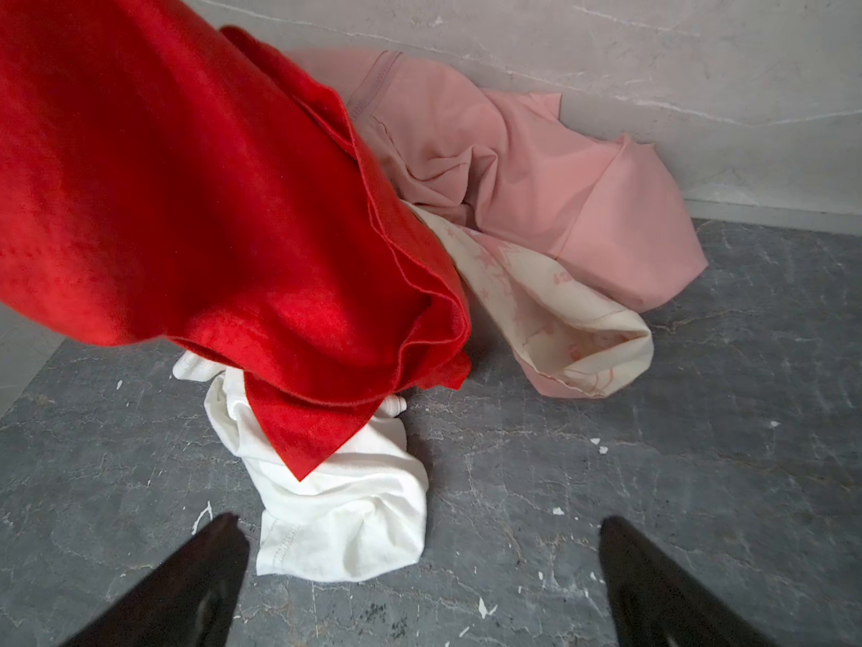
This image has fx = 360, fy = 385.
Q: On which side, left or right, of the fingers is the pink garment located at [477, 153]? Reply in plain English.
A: I'm going with right.
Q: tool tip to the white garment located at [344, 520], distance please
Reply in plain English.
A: That's about 0.199 m.
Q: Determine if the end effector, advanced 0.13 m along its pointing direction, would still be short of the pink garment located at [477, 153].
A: yep
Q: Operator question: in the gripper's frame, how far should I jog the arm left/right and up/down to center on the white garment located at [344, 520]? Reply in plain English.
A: Move the gripper 0.054 m left and 0.153 m down.
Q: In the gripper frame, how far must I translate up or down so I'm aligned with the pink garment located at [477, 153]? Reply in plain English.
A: You need 0.071 m up.
